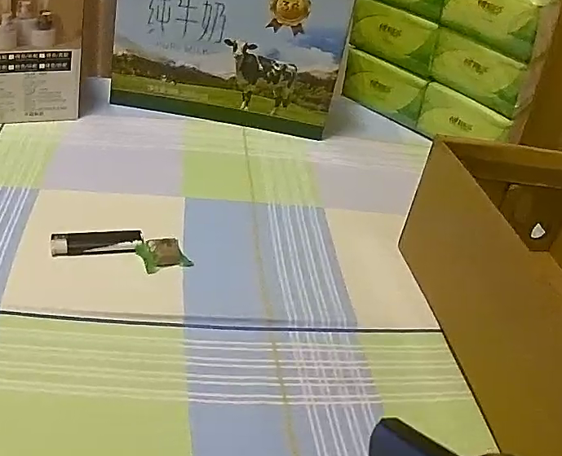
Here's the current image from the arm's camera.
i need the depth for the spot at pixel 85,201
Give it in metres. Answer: Roughly 0.574 m.
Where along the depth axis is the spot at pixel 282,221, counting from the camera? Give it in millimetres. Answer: 619 mm or so.
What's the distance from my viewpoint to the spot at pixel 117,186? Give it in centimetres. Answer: The spot at pixel 117,186 sits about 60.6 cm away.
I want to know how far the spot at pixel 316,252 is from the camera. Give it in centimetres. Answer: About 59.0 cm from the camera.
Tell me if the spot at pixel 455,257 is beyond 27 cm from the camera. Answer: Yep.
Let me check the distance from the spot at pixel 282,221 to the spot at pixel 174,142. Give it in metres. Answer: Around 0.174 m, point to point.
